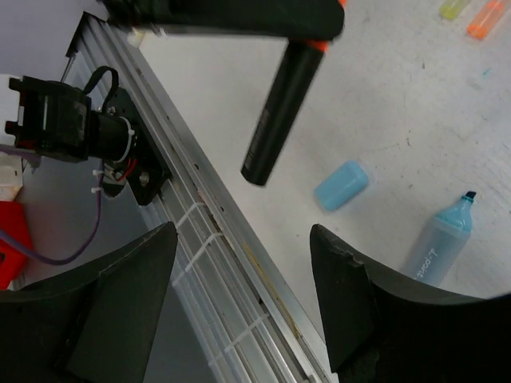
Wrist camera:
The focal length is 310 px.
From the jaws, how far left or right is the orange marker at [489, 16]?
right by 0.158 m
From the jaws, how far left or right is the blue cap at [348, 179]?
right by 0.077 m
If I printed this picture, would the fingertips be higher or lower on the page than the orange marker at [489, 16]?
lower
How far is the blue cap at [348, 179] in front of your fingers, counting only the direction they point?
0.080 m
